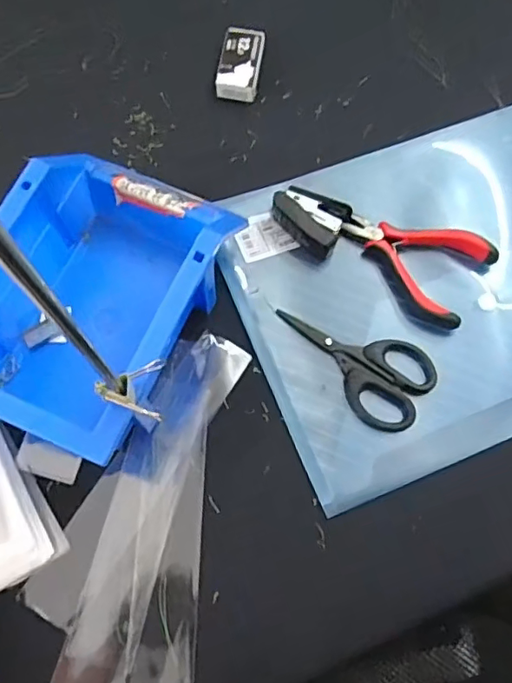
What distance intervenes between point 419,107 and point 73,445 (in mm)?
382

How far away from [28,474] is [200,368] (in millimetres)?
129

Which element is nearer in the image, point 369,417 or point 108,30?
point 369,417

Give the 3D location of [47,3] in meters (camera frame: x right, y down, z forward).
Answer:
(-0.182, -0.295, 0.479)

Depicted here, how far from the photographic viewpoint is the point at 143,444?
0.360 m

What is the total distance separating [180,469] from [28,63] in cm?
36.1

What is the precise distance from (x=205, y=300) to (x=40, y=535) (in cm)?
18.2

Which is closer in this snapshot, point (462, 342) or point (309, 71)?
point (462, 342)

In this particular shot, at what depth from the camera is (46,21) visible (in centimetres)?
47.2

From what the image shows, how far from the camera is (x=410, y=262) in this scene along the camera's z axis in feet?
1.333

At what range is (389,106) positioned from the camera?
45.6 cm

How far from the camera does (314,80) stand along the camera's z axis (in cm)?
46.1

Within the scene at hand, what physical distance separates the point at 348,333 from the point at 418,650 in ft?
0.876

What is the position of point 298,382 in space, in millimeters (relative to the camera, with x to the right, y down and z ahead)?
(29, 28, 375)

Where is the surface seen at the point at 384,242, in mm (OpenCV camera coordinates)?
(94, -72, 399)

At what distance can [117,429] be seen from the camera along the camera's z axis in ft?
0.937

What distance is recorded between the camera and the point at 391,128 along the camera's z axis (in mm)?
452

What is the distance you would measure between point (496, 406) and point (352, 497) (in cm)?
11.8

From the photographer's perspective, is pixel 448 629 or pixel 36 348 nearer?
pixel 36 348

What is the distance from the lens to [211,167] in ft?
1.416

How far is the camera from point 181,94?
453 millimetres
